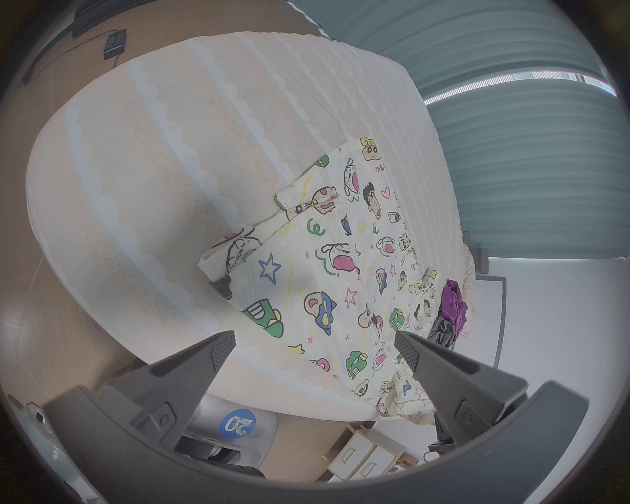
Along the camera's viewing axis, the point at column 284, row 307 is 15.5 centimeters out.
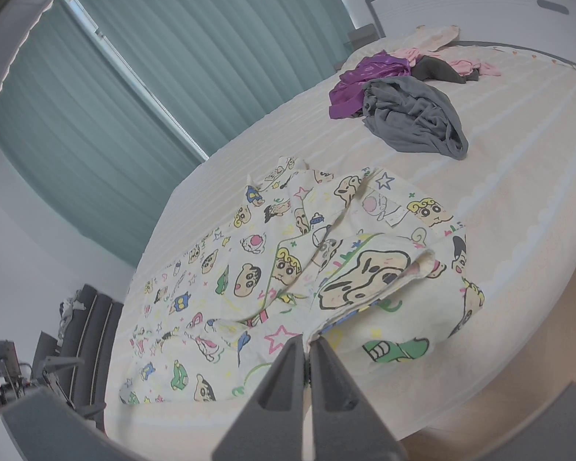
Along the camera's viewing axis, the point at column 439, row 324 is 8.6 centimeters out.
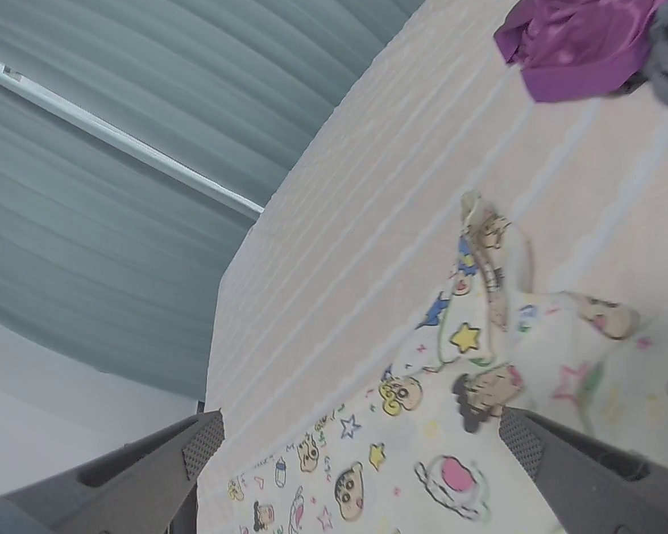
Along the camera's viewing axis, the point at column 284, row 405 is 40.1 centimeters out.
